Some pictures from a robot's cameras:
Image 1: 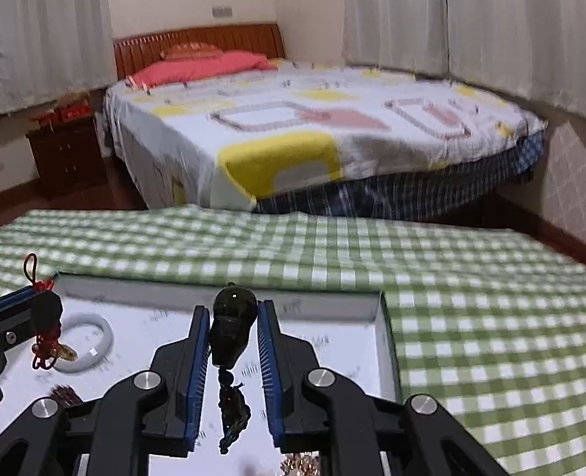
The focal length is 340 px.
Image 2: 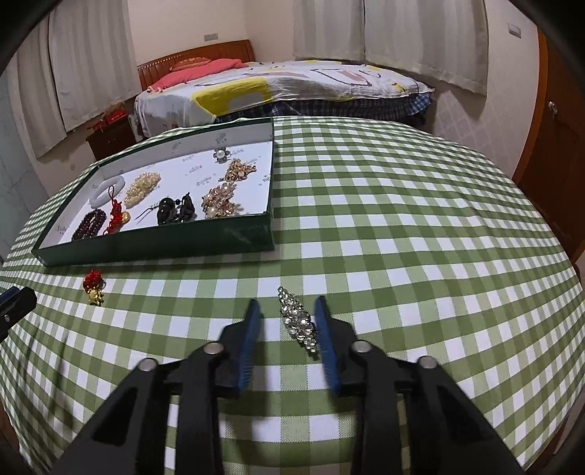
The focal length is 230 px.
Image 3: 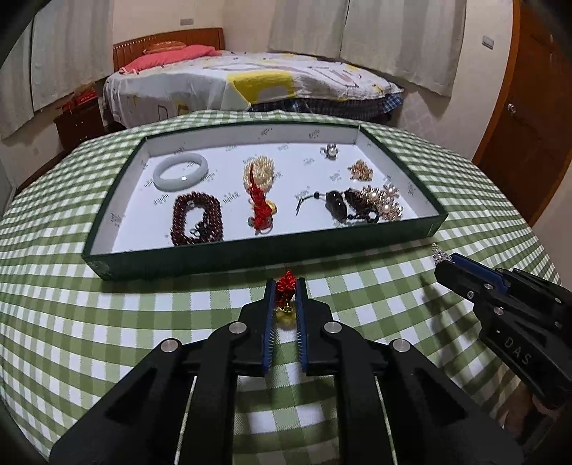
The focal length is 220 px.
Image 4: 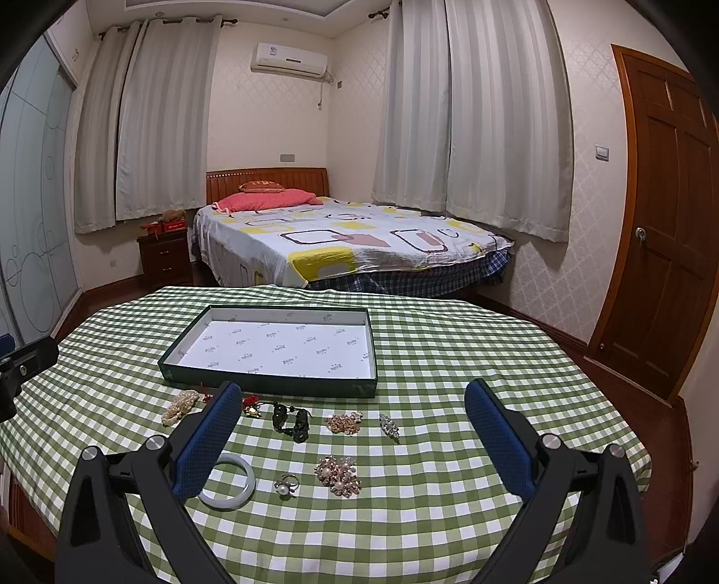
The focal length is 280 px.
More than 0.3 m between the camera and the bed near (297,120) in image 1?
yes
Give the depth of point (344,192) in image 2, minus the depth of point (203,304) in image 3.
0.061 m
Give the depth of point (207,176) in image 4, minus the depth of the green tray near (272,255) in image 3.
1.981 m
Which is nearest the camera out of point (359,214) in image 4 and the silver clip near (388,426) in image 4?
the silver clip near (388,426) in image 4
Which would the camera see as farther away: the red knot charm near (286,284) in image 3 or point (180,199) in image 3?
point (180,199) in image 3
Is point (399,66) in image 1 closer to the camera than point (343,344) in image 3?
no
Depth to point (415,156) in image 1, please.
around 0.701 m
